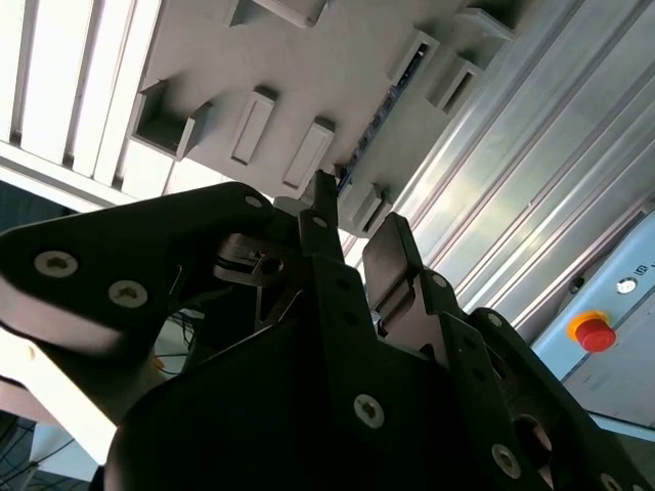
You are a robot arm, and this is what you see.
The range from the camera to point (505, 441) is 7.4 centimeters.
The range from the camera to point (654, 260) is 32.6 centimeters.
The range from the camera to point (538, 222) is 35.1 centimeters.
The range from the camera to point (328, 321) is 8.1 centimeters.
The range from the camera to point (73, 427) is 6.9 centimeters.
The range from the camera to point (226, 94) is 29.1 centimeters.
